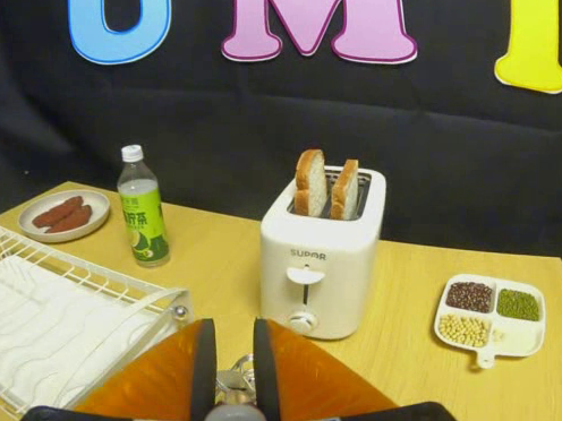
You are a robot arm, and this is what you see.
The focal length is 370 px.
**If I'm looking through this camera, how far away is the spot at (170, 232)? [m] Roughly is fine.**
Looks like 0.66 m.

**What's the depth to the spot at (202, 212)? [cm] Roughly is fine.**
Maybe 73 cm.

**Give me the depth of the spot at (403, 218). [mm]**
Close to 706 mm.

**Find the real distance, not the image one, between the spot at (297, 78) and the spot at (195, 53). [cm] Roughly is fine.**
Around 21 cm.

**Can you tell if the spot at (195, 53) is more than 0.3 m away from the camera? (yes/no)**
Yes.

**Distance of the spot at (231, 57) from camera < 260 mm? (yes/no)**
No.

